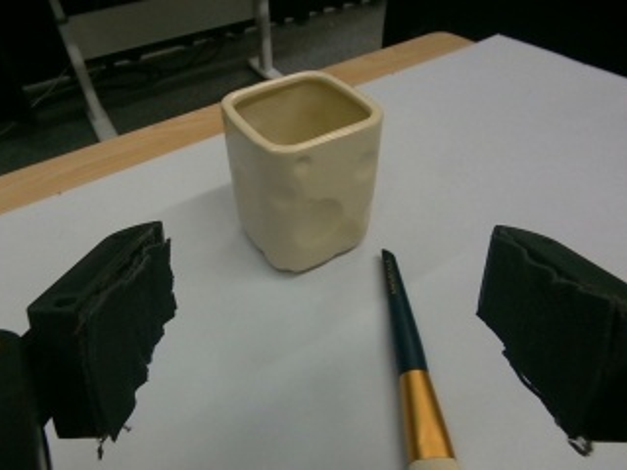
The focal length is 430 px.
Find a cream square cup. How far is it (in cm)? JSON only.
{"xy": [304, 165], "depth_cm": 23.2}
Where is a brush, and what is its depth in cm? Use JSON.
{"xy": [408, 363], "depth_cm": 23.4}
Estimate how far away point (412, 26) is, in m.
0.914
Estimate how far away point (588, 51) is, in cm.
70.2
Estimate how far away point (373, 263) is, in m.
0.304
